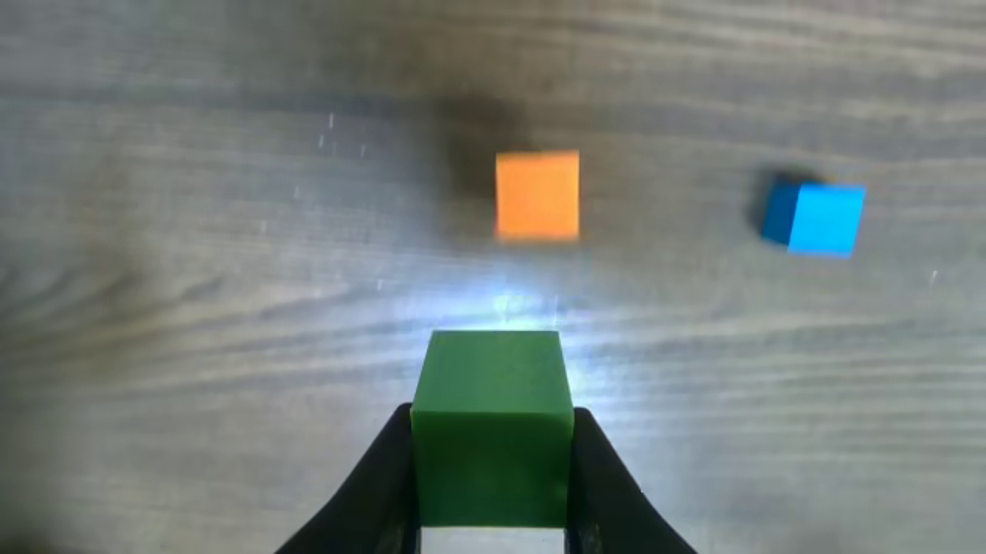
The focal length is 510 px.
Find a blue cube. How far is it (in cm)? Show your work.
Location: (812, 210)
Edge pixels: (811, 254), (816, 184)
Span in pixels = √((816 − 811)² + (254 − 184)²) = 70 px
Physical span ≈ 2.9 cm
Distance from the camera = focal length × physical span / span in pixels = 510 × 2.9 / 70 = 21.1 cm
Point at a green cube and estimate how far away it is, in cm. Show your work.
Location: (490, 410)
Edge pixels: (412, 429), (572, 429)
Span in pixels = 572 − 412 = 160 px
Physical span ≈ 2.6 cm
Distance from the camera = focal length × physical span / span in pixels = 510 × 2.6 / 160 = 8.3 cm
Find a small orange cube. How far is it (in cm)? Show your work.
Location: (535, 174)
Edge pixels: (537, 153), (537, 239)
Span in pixels = 239 − 153 = 86 px
Physical span ≈ 3.1 cm
Distance from the camera = focal length × physical span / span in pixels = 510 × 3.1 / 86 = 18.4 cm
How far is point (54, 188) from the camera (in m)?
0.25
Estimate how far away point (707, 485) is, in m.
0.26
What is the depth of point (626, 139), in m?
0.23
